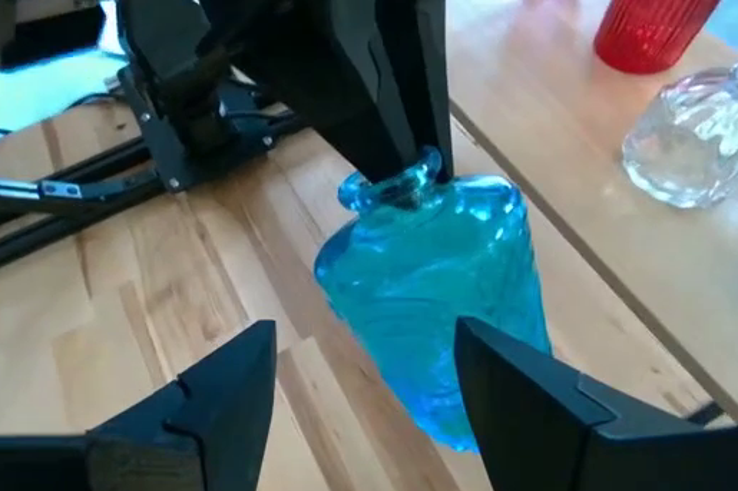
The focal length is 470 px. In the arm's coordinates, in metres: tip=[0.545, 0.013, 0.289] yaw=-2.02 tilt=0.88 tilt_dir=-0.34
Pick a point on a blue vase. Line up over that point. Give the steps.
Blue vase: at (426, 262)
Spot straight below the gripper: (384, 466)
Gap right in the image ~ 0.016 m
Gap up in the image ~ 0.023 m
Image right, in the arm's axes = (cos(yaw), sin(yaw)) = (cos(-2.02), sin(-2.02)) = (-0.434, -0.901)
Image up, in the arm's axes = (-sin(yaw), cos(yaw)) = (0.901, -0.434)
Move = gap right * image right + gap up * image up = 0.016 * (-0.434, -0.901) + 0.023 * (0.901, -0.434) = (0.014, -0.024) m
Goal = tip + move = (0.545, 0.013) + (0.014, -0.024) = (0.559, -0.011) m
Distance to move = sqrt(0.014**2 + (-0.024)**2) = 0.028 m
Lined up before the move (within 0.02 m)? 0.028 >= 0.02, so no
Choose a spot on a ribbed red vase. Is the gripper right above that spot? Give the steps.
Ribbed red vase: at (649, 27)
Spot straight below the gripper: (384, 466)
Gap right in the image ~ 0.190 m
Gap up in the image ~ 0.246 m
Image right, in the arm's axes = (cos(yaw), sin(yaw)) = (cos(-2.02), sin(-2.02)) = (-0.434, -0.901)
Image up, in the arm's axes = (-sin(yaw), cos(yaw)) = (0.901, -0.434)
Move = gap right * image right + gap up * image up = 0.190 * (-0.434, -0.901) + 0.246 * (0.901, -0.434) = (0.139, -0.278) m
Goal = tip + move = (0.545, 0.013) + (0.139, -0.278) = (0.684, -0.265) m
Distance to move = sqrt(0.139**2 + (-0.278)**2) = 0.311 m
Lined up (within 0.02 m)? 0.311 >= 0.02, so no
